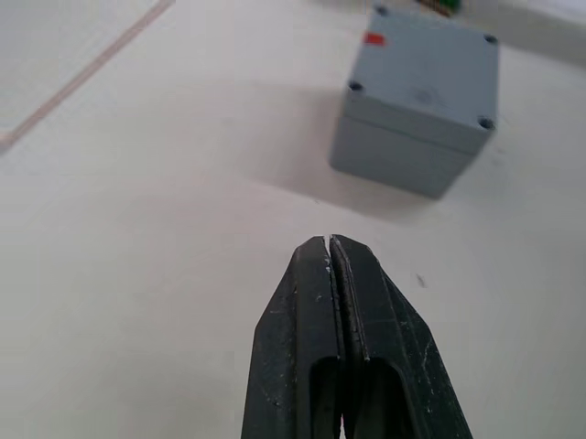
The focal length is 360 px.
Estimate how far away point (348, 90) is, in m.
0.17
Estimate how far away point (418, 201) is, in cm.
21.0
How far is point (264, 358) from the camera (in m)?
0.06
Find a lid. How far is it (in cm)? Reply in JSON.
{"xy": [421, 74], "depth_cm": 17.9}
